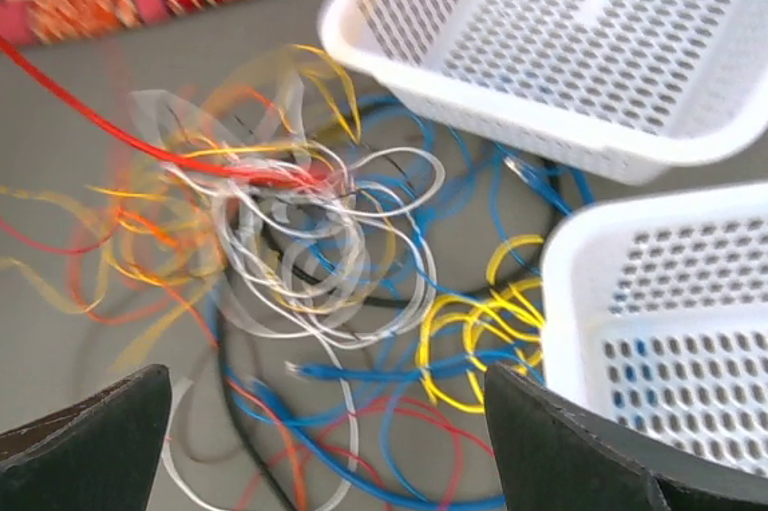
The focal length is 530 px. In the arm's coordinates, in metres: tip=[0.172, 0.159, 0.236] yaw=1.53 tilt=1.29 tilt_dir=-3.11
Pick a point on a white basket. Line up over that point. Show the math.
White basket: pixel (624, 80)
Where the gripper would land: (414, 466)
Offset right in the picture ≈ 0.171 m
Offset up in the picture ≈ 0.258 m
Picture right, in the arm's axes = (cos(yaw), sin(yaw)) = (cos(1.53), sin(1.53)) = (0.041, 0.999)
Picture up, in the arm's axes = (-sin(yaw), cos(yaw)) = (-0.999, 0.041)
Move = offset right · picture right + offset up · picture up = 0.171 · (0.041, 0.999) + 0.258 · (-0.999, 0.041) = (-0.251, 0.181) m
Target = tip + move = (0.172, 0.159) + (-0.251, 0.181) = (-0.079, 0.340) m
Length of the move = √((-0.251)² + 0.181²) = 0.309 m
Lined up before moving (within 0.02 m)? 0.309 ≥ 0.02, so no
